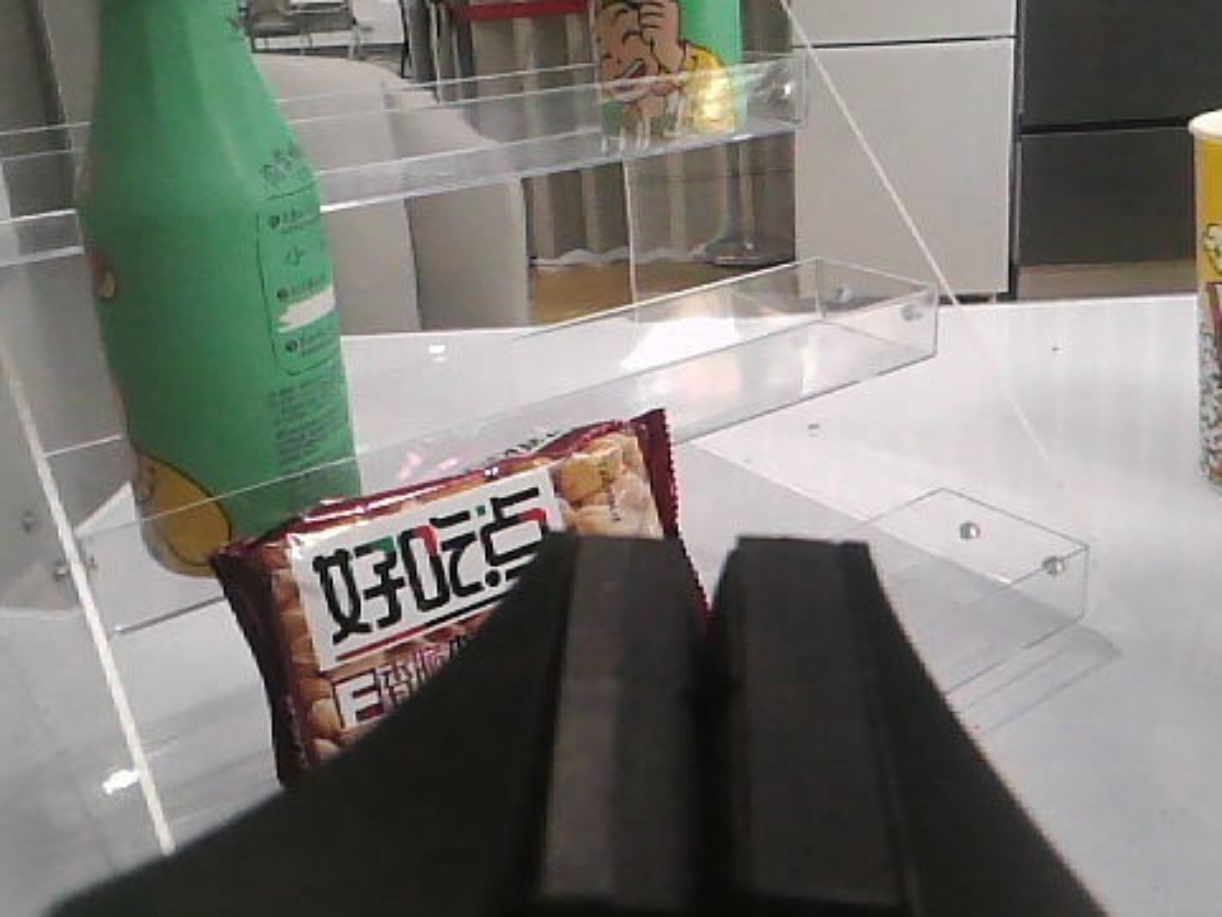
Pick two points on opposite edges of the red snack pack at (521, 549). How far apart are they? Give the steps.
Physical span: about 13.5 cm
Edge pixels: (257, 663), (675, 484)
Apparent span = sqrt((675 - 257)^2 + (663 - 484)^2) = 455 px
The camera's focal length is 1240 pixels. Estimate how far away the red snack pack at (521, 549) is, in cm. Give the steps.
Depth = focal length * physical span / apparent span = 1240 * 13.5 / 455 = 36.8 cm
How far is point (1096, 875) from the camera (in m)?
0.374
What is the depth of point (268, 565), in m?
0.330
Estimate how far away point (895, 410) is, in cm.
74.2
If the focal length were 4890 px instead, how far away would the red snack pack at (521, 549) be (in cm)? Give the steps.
Depth = focal length * physical span / apparent span = 4890 * 13.5 / 455 = 145.1 cm
